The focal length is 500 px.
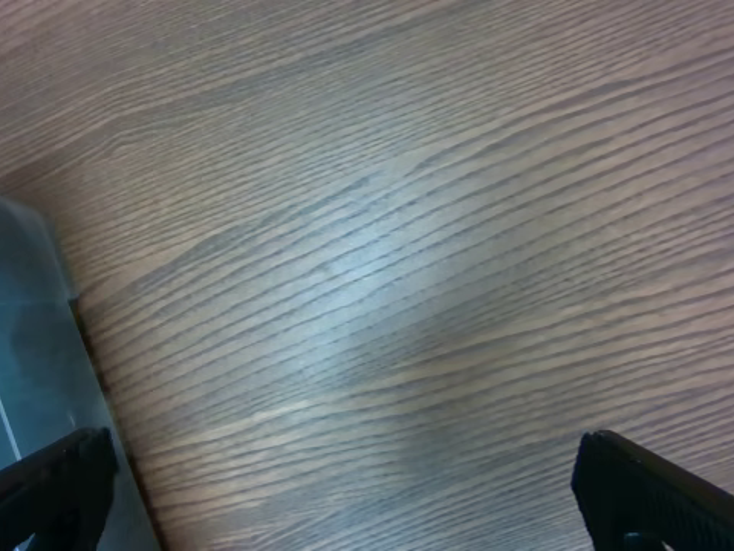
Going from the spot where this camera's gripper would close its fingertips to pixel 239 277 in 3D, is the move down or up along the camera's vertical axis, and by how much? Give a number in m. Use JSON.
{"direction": "up", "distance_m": 0.033}

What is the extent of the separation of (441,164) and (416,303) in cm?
8.9

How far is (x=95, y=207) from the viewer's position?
0.33 metres

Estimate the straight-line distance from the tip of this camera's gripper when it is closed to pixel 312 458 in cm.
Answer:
23.5

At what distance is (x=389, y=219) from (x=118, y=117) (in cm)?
20.0

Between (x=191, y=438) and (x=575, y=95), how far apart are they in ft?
1.07

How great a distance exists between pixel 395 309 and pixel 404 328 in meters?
0.01

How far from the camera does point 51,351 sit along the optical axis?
11.15 inches

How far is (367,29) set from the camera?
0.32 metres

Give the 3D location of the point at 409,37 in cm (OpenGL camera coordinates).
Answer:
(2.7, 15.4, -32.1)

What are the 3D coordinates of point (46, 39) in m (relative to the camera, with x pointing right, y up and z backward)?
(-0.228, 0.168, -0.338)

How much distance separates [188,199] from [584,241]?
0.835ft

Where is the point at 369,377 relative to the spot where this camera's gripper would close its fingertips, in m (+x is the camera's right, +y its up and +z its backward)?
(0.006, -0.029, -0.218)

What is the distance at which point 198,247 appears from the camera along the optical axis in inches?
12.78

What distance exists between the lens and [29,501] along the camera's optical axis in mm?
69

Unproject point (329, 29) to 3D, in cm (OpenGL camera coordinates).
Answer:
(-2.5, 16.2, -32.5)

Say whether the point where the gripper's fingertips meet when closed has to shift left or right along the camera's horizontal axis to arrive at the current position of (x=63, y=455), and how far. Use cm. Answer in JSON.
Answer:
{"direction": "left", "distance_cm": 4.4}

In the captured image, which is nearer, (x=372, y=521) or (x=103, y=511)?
(x=103, y=511)

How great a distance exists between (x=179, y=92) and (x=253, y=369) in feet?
0.63

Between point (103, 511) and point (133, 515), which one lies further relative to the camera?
point (133, 515)

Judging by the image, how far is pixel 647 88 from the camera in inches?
12.20

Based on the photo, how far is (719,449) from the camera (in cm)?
29.8

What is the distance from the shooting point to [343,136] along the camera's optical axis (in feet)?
1.05

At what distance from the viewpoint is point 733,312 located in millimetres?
301
